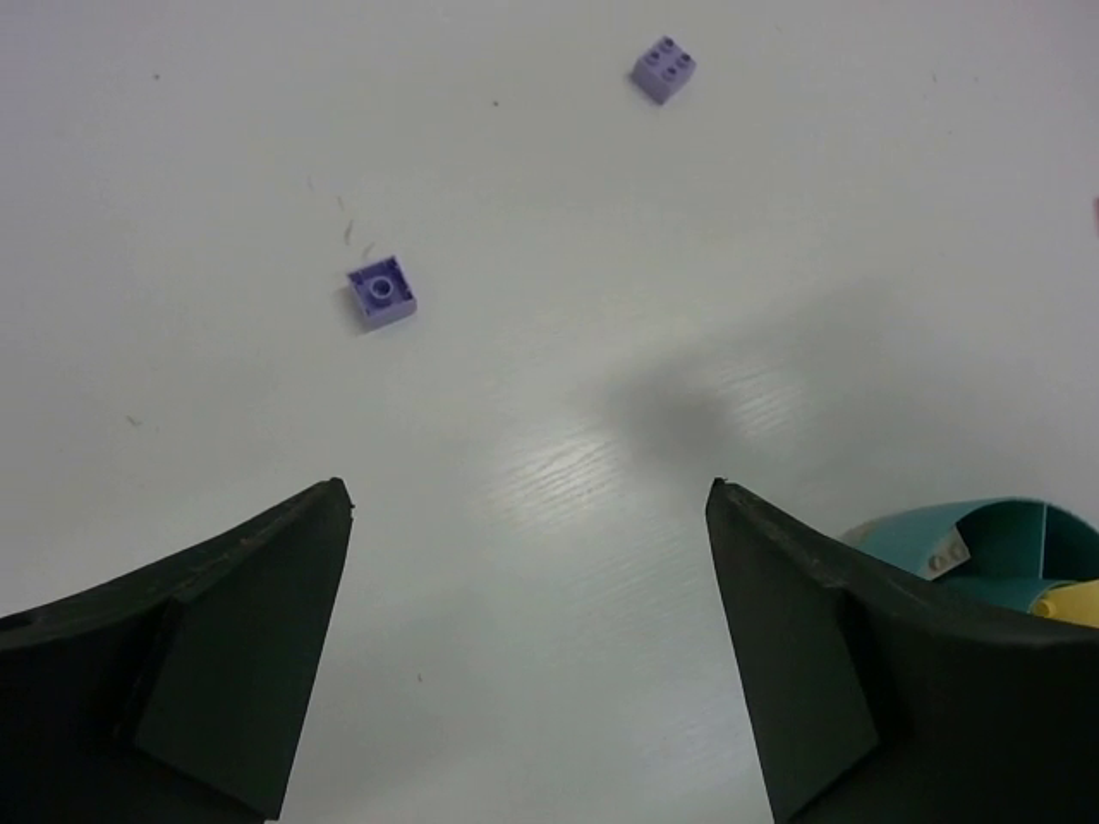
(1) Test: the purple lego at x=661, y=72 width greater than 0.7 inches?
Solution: Yes.
